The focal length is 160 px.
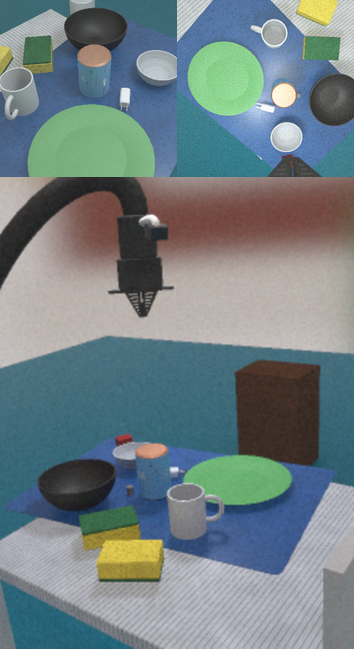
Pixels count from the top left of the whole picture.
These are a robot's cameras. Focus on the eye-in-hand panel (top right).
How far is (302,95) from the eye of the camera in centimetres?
55.8

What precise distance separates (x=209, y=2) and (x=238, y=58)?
190 mm

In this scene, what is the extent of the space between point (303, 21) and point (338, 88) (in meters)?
0.256

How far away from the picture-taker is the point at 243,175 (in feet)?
5.141

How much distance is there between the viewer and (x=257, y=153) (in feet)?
1.991

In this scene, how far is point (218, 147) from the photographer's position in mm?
1525

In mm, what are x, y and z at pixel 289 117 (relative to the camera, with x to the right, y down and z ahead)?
(89, 104, 575)

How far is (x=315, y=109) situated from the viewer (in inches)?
21.23

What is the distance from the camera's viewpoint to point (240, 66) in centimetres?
54.7

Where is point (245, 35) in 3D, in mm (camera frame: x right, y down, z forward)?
(-63, -173, 532)

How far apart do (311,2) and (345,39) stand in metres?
0.169

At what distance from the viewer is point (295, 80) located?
55.0 cm

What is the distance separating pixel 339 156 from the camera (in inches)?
58.53

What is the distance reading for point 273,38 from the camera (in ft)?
1.722

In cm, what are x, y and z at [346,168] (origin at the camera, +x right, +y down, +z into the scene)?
(80.2, 79.4, 150.7)

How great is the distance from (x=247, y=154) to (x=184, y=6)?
132.8 centimetres
